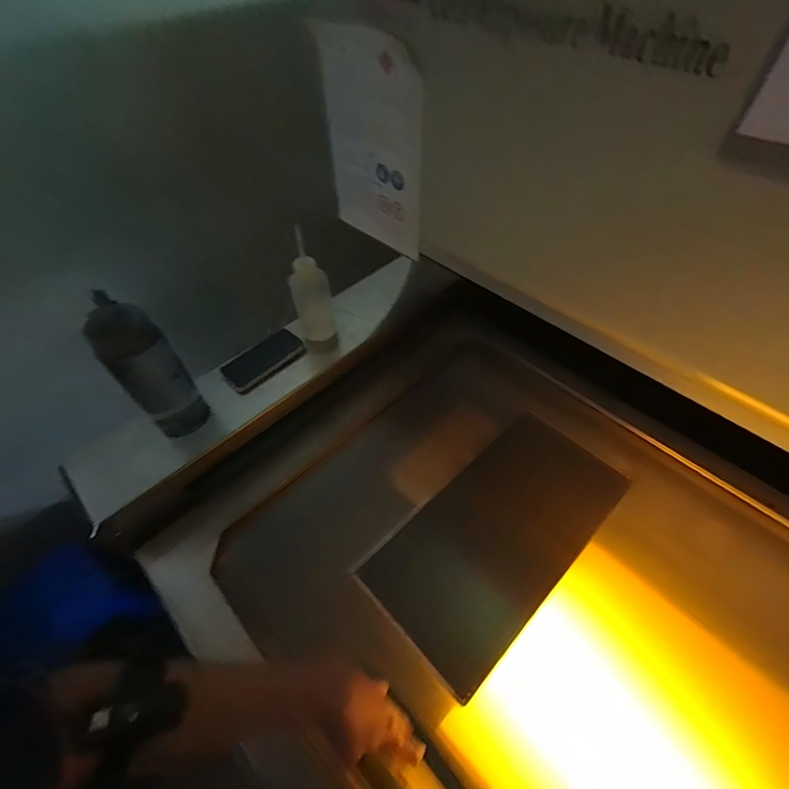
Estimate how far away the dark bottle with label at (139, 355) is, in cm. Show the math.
Opposite edges: (91, 291), (204, 423)
Actual span ≈ 27.0 cm
Span in pixels = √((204 - 91)² + (423 - 291)²) = 174 px
Focal length ≈ 410 px
Distance = focal length · actual span / span in pixels = 410 · 27.0 / 174 = 63.6 cm
